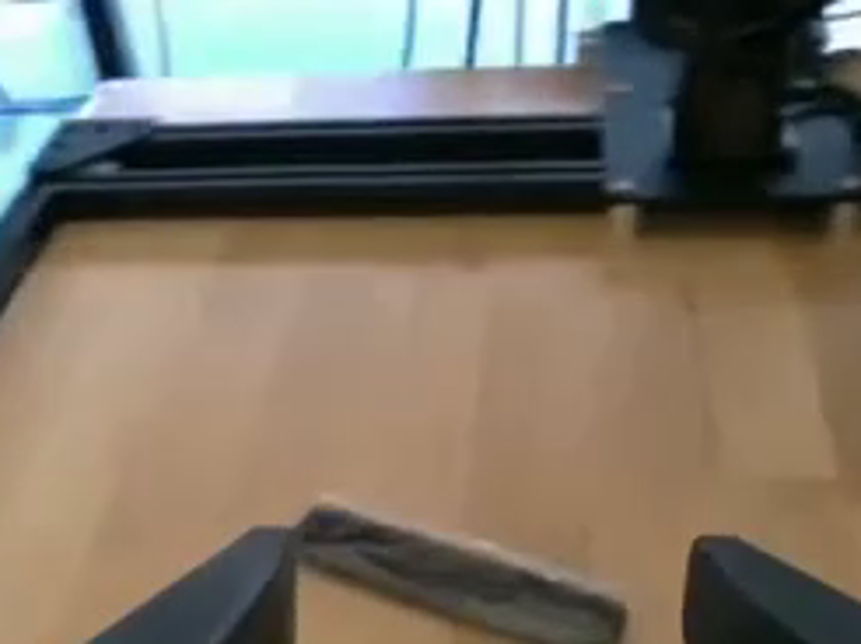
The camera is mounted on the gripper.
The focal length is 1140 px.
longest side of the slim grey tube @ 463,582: 5.0 inches
